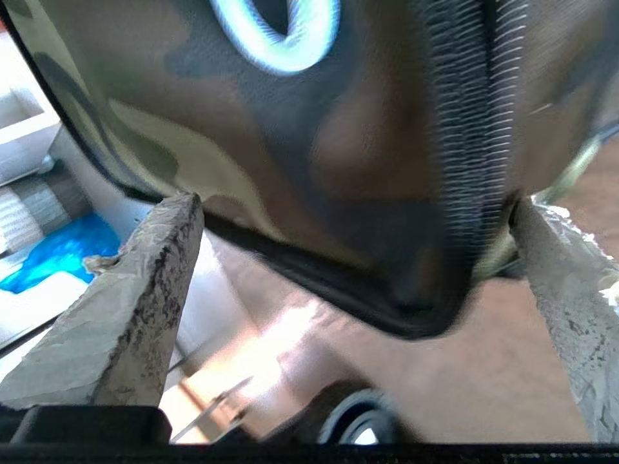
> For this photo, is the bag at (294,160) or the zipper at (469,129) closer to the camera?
zipper
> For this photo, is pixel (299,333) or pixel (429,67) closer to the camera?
pixel (429,67)
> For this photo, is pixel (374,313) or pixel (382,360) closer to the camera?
pixel (374,313)
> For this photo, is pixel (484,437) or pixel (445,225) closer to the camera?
pixel (445,225)
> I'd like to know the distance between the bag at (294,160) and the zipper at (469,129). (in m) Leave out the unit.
0.067
